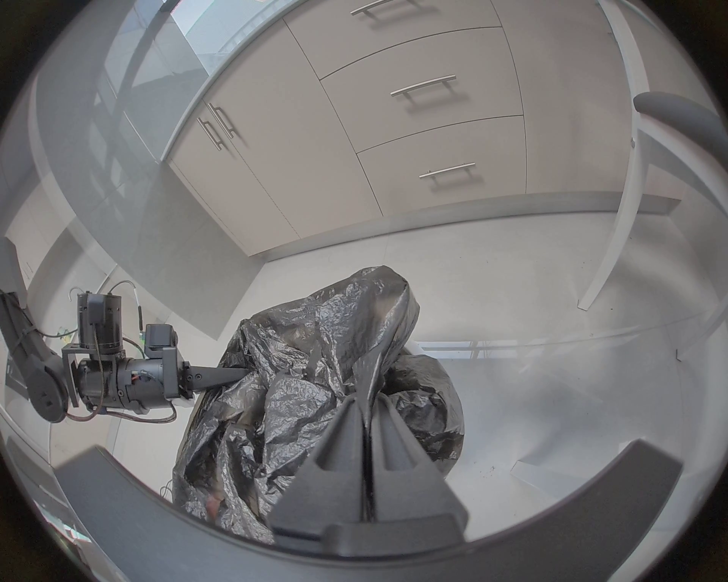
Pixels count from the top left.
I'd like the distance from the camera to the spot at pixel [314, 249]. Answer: 92.1 centimeters
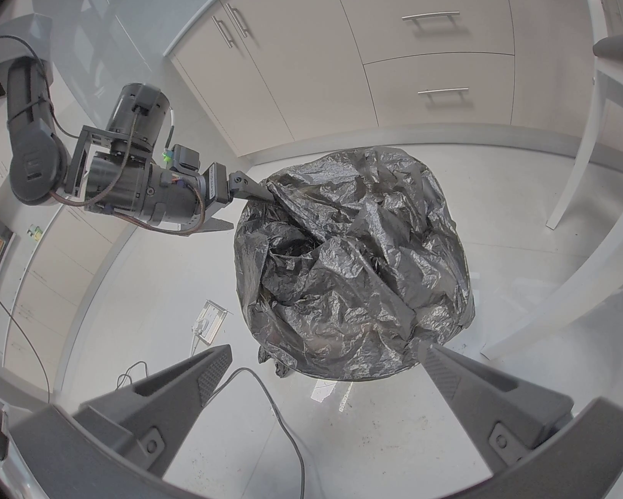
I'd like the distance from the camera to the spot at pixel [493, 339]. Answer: 25.2 centimeters
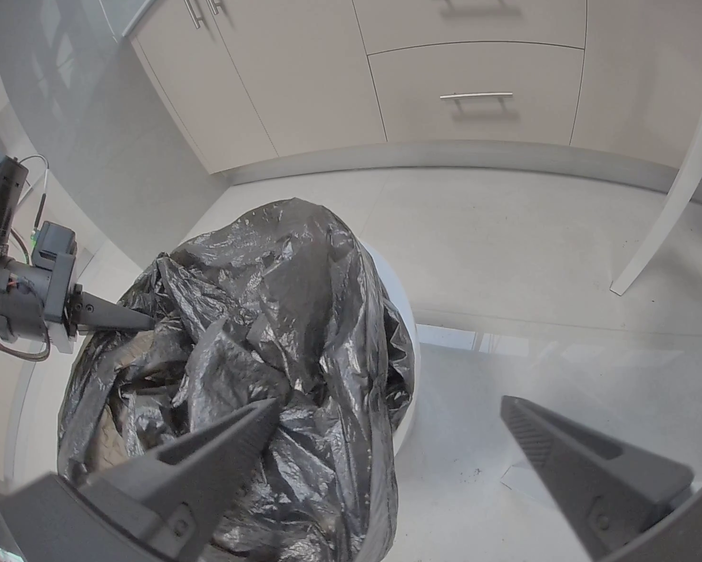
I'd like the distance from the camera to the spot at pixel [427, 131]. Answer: 52.2 centimeters
